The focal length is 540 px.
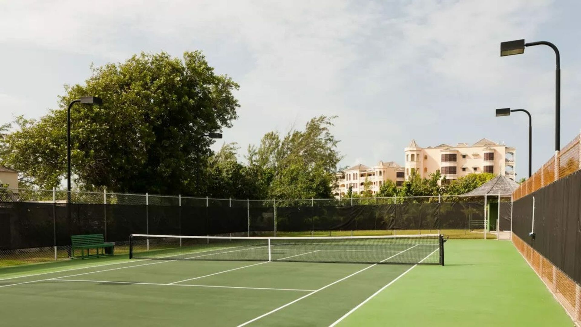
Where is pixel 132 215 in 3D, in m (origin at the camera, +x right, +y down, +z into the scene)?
(-6.03, 1.97, 20.58)

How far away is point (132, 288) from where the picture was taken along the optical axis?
10773mm

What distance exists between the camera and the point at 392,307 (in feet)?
27.9

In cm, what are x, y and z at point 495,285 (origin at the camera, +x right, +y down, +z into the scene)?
(422, 250, 1111)

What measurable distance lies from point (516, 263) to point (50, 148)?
19.2m

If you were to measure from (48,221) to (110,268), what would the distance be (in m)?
3.71

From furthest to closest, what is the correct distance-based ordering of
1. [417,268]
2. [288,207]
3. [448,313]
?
[288,207] > [417,268] > [448,313]

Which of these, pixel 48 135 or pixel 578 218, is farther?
pixel 48 135

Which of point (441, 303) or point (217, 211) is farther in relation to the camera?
point (217, 211)

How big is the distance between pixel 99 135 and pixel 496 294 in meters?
19.1

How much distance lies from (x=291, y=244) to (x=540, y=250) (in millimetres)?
15129

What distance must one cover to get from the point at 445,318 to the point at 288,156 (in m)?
51.8

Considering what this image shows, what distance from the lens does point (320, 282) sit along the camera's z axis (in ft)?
37.7

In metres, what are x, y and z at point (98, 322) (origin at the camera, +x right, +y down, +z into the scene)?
(-2.68, 2.21, 7.53)

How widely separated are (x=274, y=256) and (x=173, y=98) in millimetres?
11743

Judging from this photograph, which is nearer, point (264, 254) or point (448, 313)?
point (448, 313)

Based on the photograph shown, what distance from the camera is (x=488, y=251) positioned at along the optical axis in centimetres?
1962

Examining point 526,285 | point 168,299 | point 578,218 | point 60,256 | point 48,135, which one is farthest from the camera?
point 48,135

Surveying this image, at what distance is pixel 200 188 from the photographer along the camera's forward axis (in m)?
30.8

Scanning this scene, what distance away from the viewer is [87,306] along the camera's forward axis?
8.71 m

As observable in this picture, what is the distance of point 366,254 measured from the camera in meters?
18.5

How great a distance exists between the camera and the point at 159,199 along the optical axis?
935 inches

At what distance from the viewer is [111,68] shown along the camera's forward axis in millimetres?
26688
